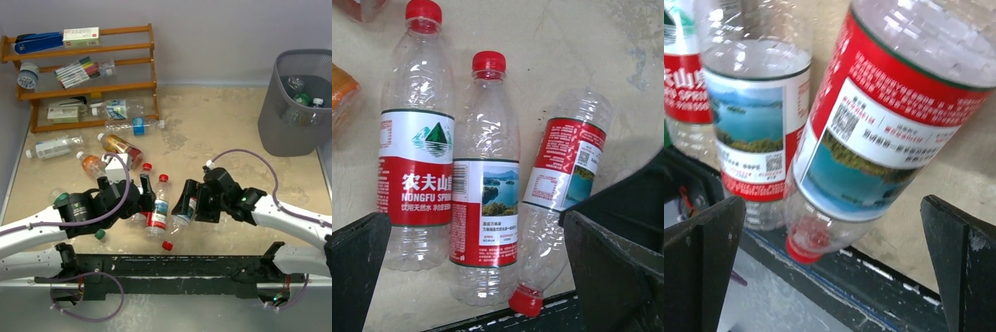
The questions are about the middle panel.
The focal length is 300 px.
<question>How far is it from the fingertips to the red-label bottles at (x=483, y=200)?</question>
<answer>Around 10.0 cm to the red-label bottles at (x=483, y=200).</answer>
